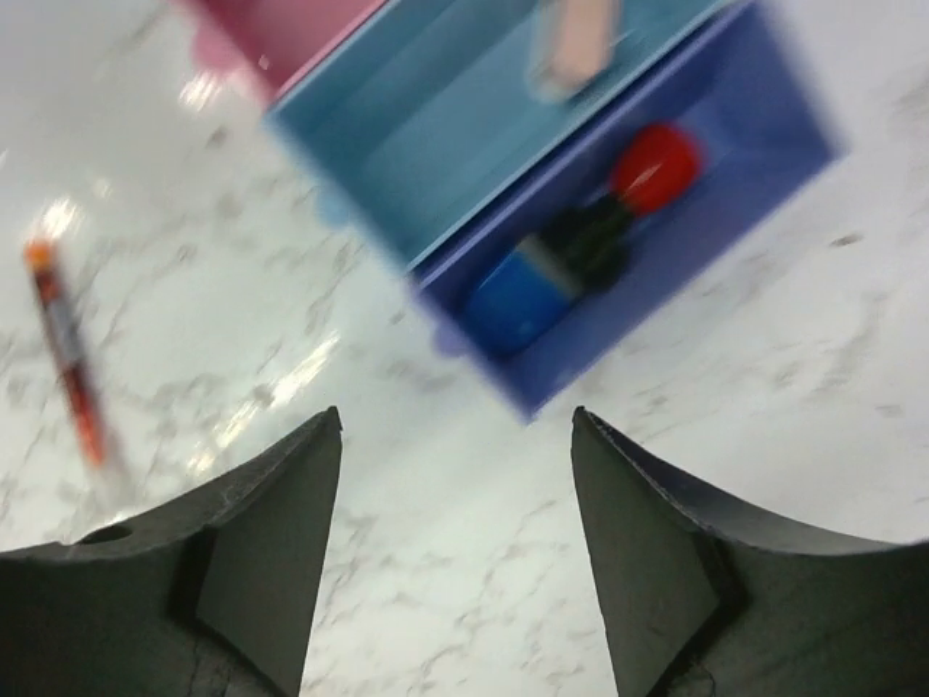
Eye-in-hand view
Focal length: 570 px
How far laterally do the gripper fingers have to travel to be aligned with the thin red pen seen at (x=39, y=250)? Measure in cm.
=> 19.7 left
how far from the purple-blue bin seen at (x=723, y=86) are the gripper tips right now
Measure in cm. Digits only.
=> 21.3
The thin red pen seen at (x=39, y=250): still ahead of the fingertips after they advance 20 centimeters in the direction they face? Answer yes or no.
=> No.
